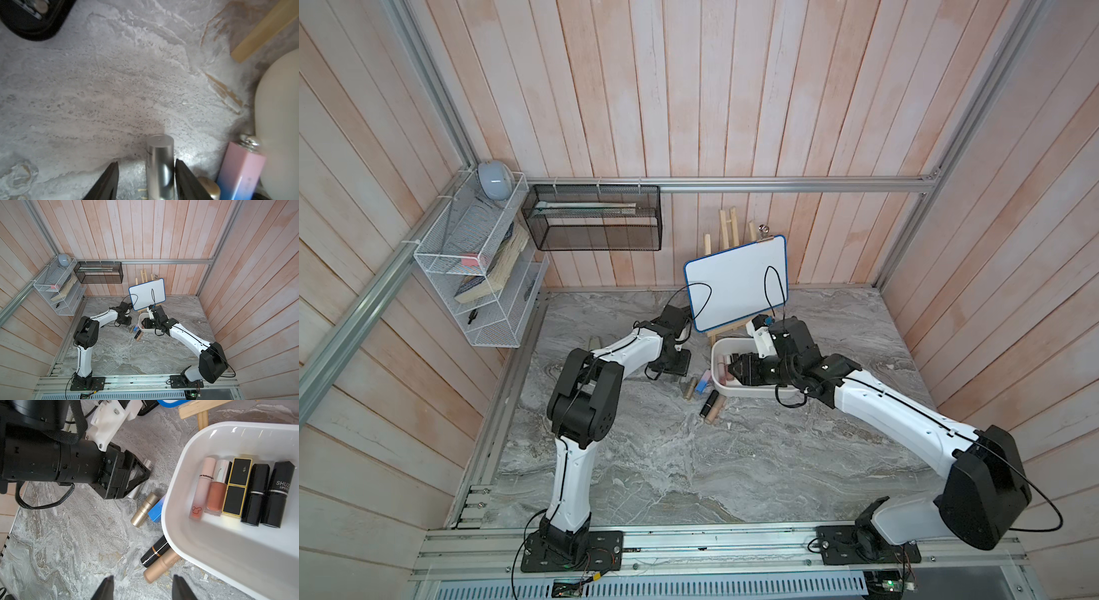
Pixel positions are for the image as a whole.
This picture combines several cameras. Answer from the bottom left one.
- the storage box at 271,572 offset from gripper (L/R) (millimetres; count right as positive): 150
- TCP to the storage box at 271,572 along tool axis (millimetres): 74
